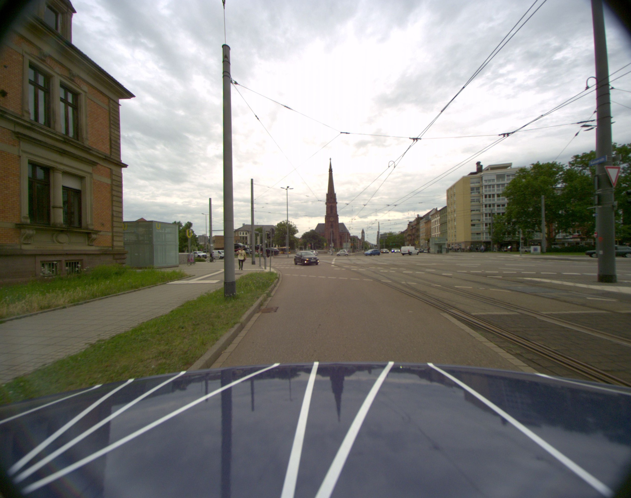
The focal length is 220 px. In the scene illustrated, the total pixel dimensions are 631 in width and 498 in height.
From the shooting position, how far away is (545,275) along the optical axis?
10.5 metres

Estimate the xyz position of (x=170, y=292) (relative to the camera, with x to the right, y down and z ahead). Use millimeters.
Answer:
(-5573, 1559, 8454)

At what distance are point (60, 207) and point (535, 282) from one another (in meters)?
20.7

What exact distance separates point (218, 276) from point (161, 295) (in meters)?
5.90

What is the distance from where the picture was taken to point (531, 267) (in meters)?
14.0

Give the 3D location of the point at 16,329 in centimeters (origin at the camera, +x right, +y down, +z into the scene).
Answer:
(-614, 159, 453)

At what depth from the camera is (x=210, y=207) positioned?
37.3 meters

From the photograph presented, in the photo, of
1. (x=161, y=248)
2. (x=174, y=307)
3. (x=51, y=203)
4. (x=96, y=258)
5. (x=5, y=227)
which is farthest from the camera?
(x=161, y=248)

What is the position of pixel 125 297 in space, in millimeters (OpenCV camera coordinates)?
(-6486, 1548, 7534)

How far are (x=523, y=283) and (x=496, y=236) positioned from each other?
182 ft

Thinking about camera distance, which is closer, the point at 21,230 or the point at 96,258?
the point at 21,230

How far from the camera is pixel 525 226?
50534mm

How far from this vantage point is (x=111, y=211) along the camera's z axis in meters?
12.3

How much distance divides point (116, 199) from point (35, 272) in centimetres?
521

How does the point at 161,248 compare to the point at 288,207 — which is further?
the point at 288,207

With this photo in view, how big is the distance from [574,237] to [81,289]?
92.7 metres

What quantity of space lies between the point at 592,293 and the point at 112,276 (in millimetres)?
17299

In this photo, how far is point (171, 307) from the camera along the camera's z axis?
6281 millimetres

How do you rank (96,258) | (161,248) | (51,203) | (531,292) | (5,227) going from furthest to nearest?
1. (161,248)
2. (96,258)
3. (51,203)
4. (5,227)
5. (531,292)

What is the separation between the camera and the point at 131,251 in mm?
19527

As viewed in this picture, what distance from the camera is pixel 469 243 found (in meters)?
65.8

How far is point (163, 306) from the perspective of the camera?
6382mm
